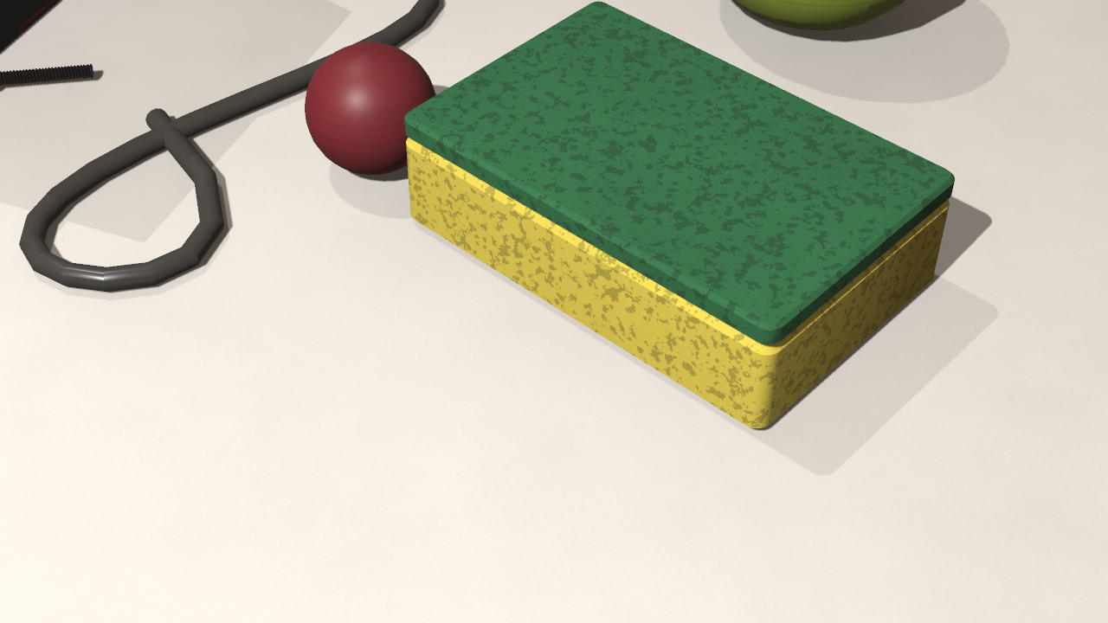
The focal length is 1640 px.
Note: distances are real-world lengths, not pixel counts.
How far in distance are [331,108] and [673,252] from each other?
0.326 ft

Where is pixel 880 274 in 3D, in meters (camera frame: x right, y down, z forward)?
(0.072, -0.008, 0.358)

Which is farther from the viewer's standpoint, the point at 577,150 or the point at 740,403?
the point at 577,150

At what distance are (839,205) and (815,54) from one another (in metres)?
0.112

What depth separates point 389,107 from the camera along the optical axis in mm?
394

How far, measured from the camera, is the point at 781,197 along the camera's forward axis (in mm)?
360

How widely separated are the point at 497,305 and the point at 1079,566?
0.140 m

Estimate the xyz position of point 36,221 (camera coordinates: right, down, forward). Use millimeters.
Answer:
(-124, -21, 392)

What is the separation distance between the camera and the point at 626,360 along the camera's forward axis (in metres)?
0.367

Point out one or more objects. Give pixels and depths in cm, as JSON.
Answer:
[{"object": "bolt", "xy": [46, 74], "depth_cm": 44.1}, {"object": "ball", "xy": [365, 105], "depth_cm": 39.3}]

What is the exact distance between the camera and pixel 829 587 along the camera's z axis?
321 mm

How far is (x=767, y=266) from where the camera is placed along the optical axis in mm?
343

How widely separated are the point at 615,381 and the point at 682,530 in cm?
4.4

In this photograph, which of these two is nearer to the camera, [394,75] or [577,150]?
[577,150]

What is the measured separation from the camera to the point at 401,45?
46.0 centimetres

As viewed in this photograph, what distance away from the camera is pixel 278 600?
0.317m

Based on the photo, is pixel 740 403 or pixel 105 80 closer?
pixel 740 403

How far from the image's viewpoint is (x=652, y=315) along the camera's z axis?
35.3 cm
